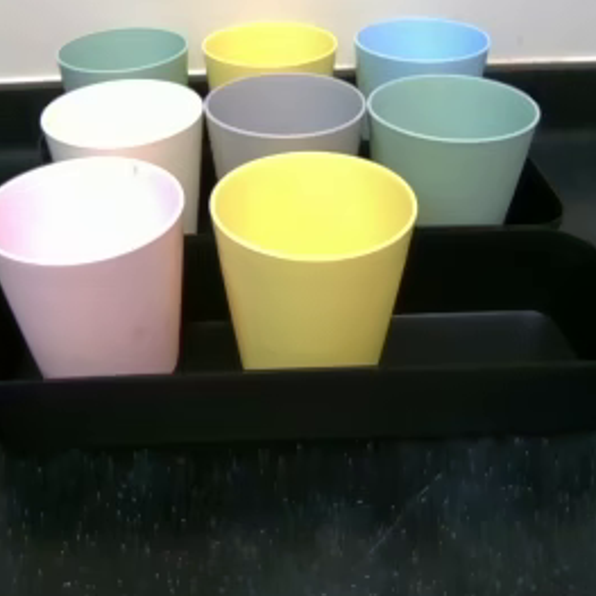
To tow the green cup located at (454, 141) closer to the centre of the photo, which side of it should the rope be tied to, right or left?
left
Sweeping across the image from its right edge, which of the yellow cup located at (313, 209) or the pale pink cup located at (82, 239) would the gripper draw level with first?
the yellow cup
Looking from the camera, should the label 'the pale pink cup located at (82, 239) is on the left of the yellow cup located at (313, 209)' be rejected?
no
Someone directly in front of the camera, looking back at it, wants to face the green cup located at (454, 141). Should they turn left or right?
left
